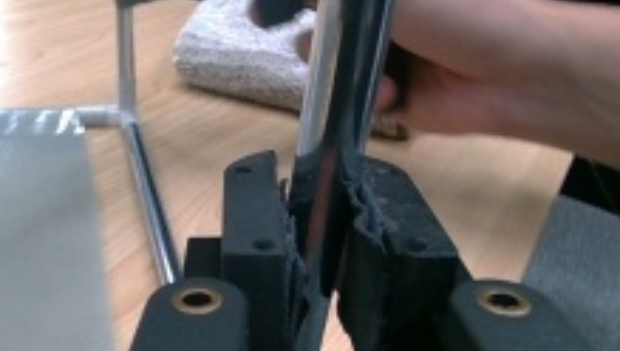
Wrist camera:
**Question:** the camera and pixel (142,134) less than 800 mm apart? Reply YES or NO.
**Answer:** YES

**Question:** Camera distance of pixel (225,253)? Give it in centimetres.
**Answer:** 7.8 cm

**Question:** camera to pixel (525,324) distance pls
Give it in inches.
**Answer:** 2.8 in

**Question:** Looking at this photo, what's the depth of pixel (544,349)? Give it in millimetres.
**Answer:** 67 mm

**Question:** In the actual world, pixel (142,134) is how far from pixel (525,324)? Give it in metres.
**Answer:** 0.304 m

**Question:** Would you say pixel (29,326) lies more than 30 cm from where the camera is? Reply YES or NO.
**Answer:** NO

